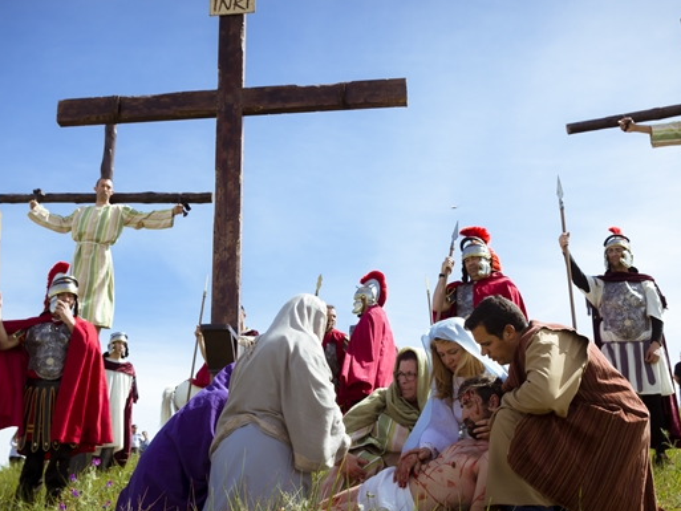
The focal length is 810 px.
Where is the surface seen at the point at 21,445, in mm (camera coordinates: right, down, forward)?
(-2560, 1526, 6573)

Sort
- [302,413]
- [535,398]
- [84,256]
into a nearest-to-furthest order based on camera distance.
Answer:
[535,398] < [302,413] < [84,256]

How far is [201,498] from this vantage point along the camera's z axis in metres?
4.49

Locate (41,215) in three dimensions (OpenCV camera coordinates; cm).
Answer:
(-307, -41, 840)

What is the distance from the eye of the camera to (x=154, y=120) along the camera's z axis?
7414mm

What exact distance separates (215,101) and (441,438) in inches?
152

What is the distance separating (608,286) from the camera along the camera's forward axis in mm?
7381

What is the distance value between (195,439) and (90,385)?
2551 millimetres

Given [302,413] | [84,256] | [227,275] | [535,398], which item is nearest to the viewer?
[535,398]

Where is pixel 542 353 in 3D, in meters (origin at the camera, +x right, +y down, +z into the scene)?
(0.91, 0.44, 3.66)

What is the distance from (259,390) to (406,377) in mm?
1389

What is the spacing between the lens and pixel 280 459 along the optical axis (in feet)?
14.0

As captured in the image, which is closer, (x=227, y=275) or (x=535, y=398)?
(x=535, y=398)

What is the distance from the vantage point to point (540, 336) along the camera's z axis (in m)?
3.72

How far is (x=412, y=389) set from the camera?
5.42 metres

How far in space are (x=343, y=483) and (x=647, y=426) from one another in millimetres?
1698

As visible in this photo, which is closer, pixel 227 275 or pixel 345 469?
pixel 345 469

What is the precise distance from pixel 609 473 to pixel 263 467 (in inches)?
66.7

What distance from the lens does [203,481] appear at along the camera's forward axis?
450 centimetres

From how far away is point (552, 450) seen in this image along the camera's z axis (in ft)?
11.9

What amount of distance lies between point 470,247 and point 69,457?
3904 mm

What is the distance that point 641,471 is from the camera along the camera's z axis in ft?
12.3
